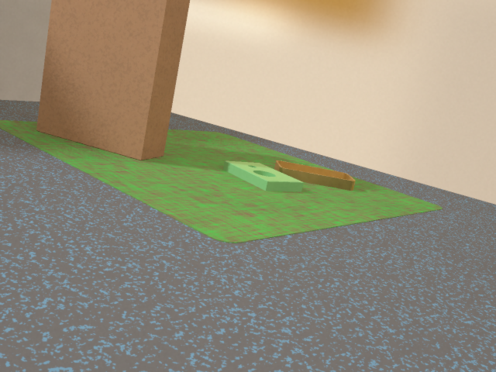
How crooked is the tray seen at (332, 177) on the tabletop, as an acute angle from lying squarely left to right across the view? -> 4 degrees.
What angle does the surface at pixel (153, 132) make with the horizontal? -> 90 degrees.
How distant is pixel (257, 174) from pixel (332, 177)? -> 0.091 metres.
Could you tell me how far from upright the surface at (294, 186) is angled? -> 2 degrees.
